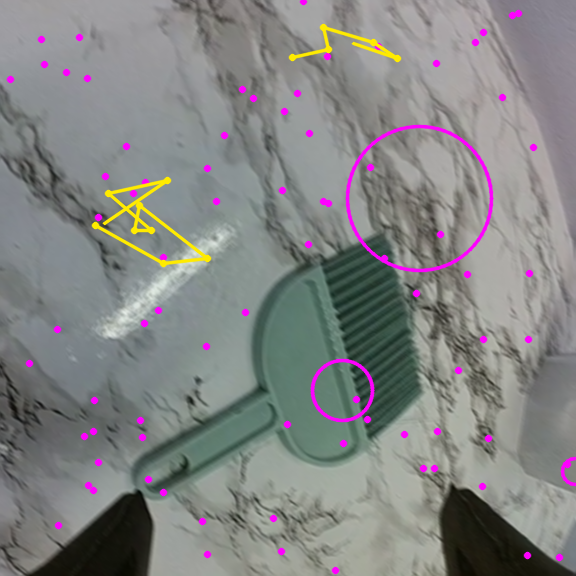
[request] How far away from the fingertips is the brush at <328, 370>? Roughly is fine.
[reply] about 6in
